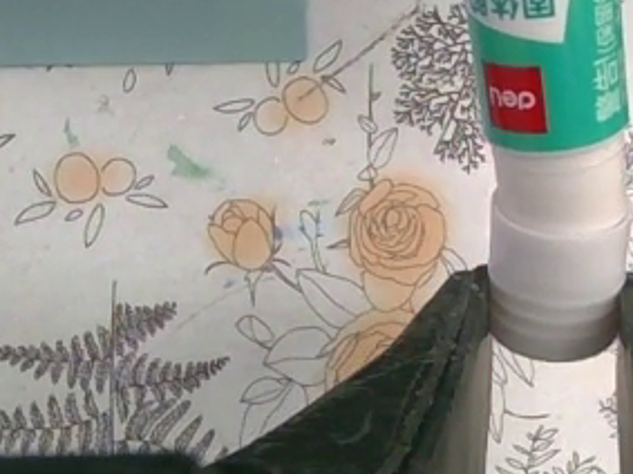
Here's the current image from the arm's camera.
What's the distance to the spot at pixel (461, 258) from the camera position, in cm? 26.2 centimetres
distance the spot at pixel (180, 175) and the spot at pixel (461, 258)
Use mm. 77 millimetres
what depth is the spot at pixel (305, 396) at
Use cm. 26.5 centimetres
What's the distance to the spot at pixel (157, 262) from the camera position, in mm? 268 millimetres
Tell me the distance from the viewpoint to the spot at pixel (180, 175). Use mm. 267 millimetres
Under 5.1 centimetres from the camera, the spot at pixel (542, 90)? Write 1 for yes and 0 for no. 0
